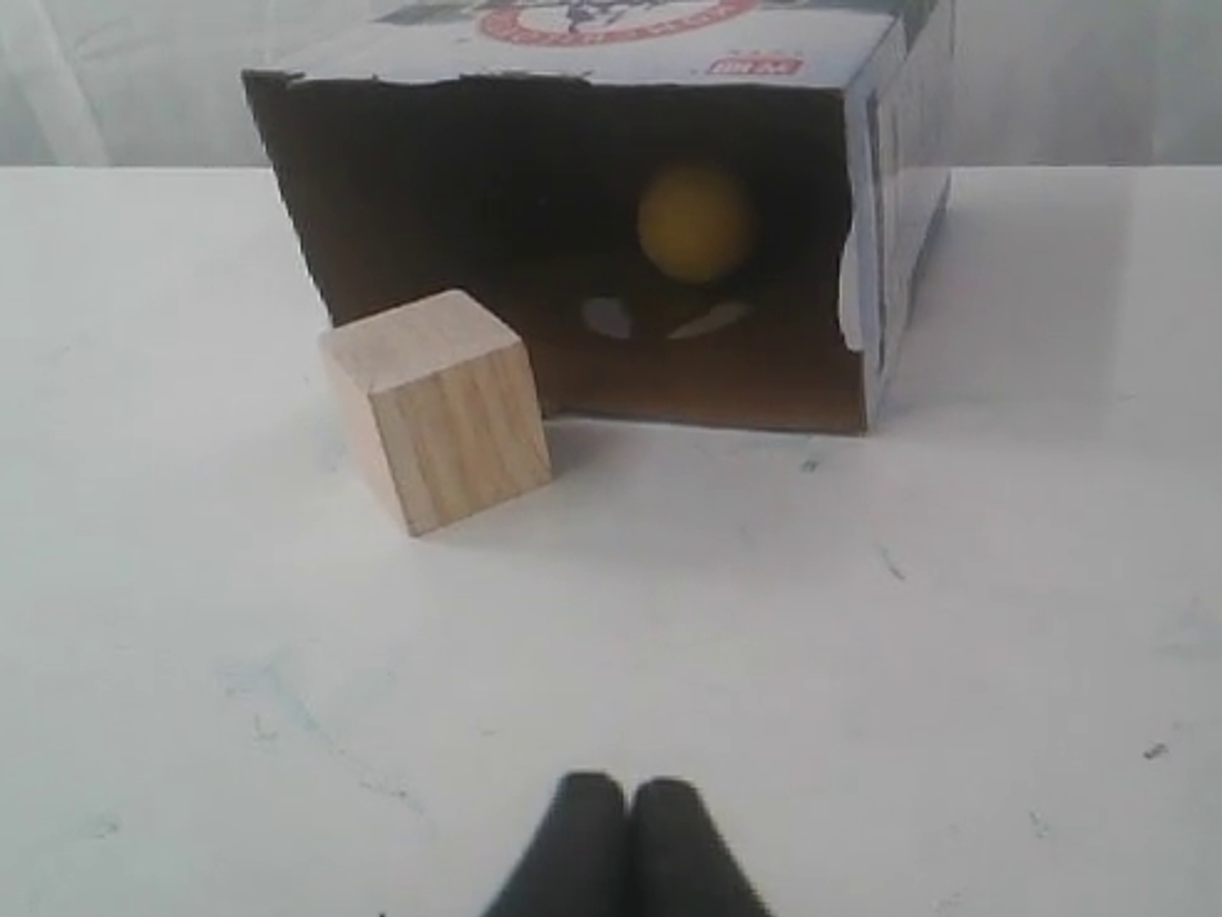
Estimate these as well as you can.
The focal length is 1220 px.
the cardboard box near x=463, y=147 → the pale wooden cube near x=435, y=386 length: 3.8 in.
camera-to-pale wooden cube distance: 16.8 in.
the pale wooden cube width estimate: 2.8 in.
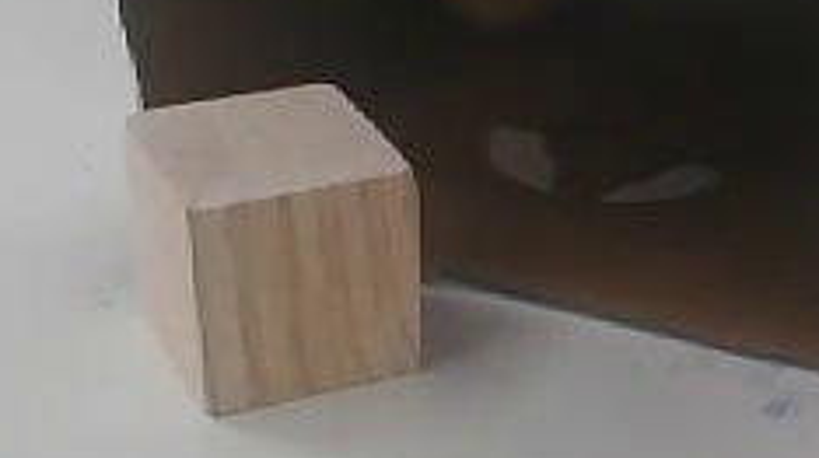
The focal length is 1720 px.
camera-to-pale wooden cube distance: 16.7 in.
